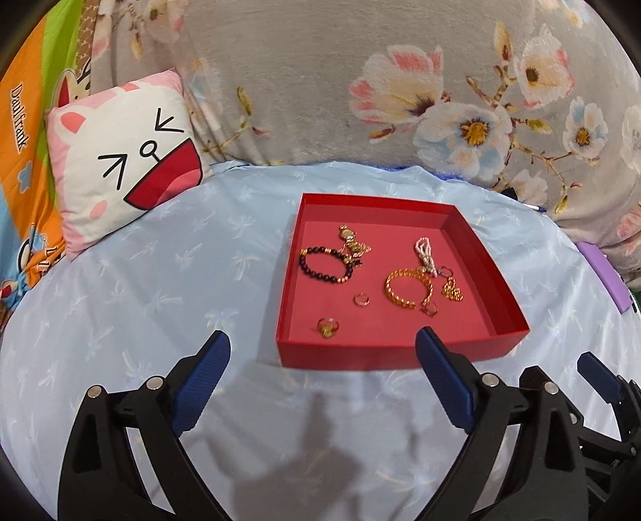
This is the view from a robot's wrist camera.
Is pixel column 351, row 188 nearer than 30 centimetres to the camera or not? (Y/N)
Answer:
N.
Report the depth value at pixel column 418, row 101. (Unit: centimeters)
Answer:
36.6
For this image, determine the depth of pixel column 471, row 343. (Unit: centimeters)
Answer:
17.2
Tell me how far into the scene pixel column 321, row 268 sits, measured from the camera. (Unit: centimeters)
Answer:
29.8
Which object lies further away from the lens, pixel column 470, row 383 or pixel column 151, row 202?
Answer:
pixel column 151, row 202
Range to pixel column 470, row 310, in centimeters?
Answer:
25.0
